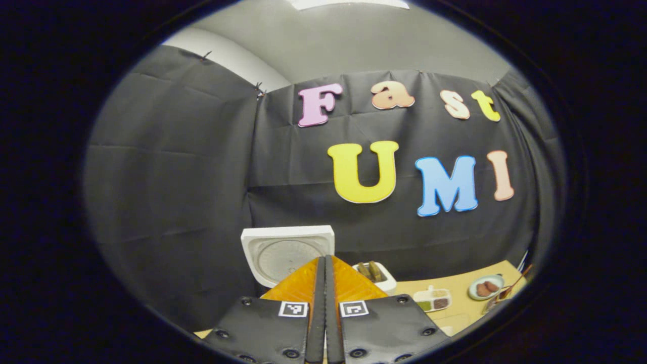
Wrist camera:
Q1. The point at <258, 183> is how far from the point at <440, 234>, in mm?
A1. 1088 mm

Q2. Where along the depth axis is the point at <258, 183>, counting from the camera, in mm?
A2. 948 mm

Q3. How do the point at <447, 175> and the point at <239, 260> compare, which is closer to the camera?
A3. the point at <447, 175>

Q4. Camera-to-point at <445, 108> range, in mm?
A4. 633 mm

